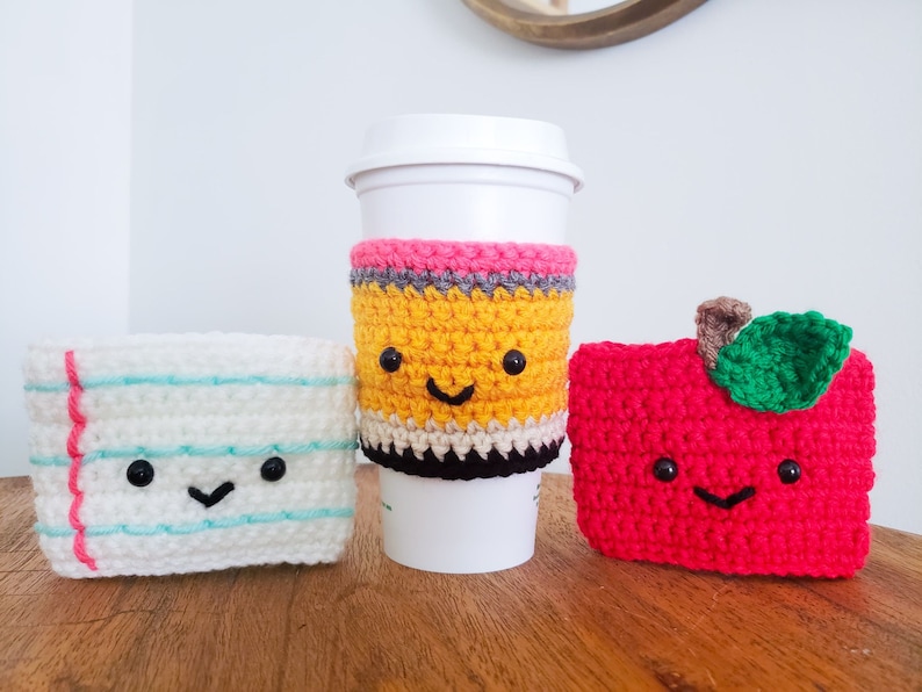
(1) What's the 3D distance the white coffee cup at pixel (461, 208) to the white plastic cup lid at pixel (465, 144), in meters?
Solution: 0.024 m
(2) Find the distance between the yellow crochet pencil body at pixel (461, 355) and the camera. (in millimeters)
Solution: 383 mm
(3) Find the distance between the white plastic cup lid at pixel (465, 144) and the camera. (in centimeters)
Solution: 38.0 cm
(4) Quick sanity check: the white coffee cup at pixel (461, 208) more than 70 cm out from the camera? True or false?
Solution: False
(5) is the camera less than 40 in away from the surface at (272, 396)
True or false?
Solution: True
